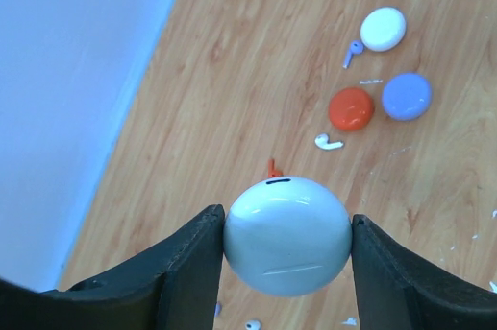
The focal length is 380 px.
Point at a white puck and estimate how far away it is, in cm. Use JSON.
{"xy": [382, 29], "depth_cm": 40.4}
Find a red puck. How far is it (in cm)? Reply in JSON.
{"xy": [351, 108], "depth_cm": 39.9}
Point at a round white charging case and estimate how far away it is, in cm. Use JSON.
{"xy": [287, 236], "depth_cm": 13.0}
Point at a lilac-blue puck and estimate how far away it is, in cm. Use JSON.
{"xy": [405, 96], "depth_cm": 37.3}
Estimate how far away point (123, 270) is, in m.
0.08
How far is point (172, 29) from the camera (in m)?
0.63
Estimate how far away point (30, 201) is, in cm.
58.0
